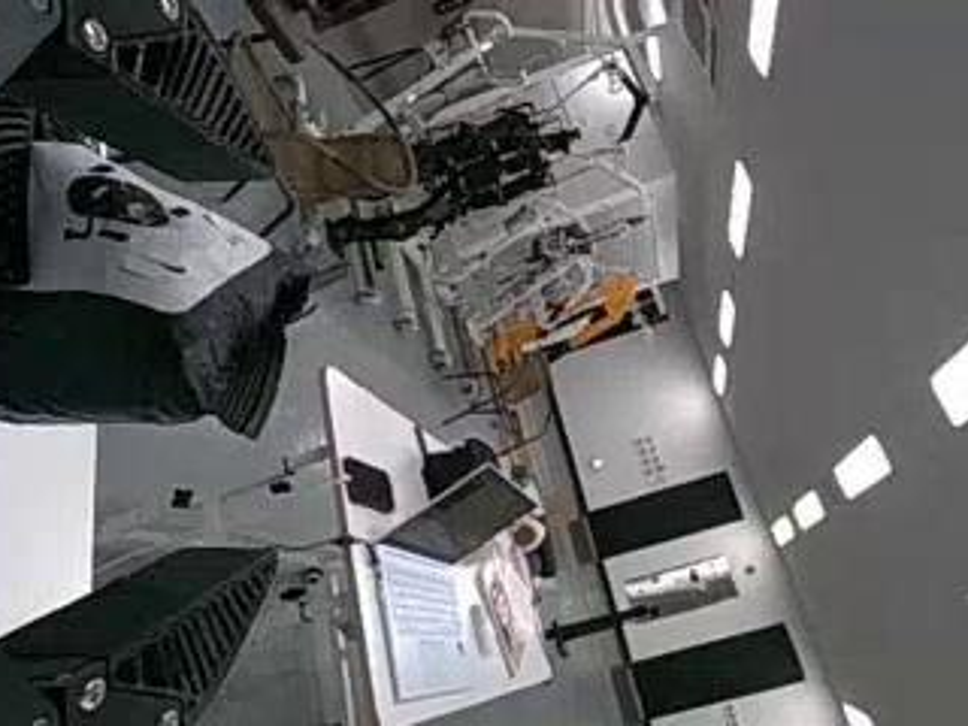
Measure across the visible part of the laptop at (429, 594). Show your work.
True size ≈ 34.8 cm
Edge pixels: (396, 684), (477, 469)
Apparent size = √((477 - 396)² + (684 - 469)²) = 230 px
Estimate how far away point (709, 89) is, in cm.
556.8
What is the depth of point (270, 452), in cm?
224.9
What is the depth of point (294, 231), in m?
3.009
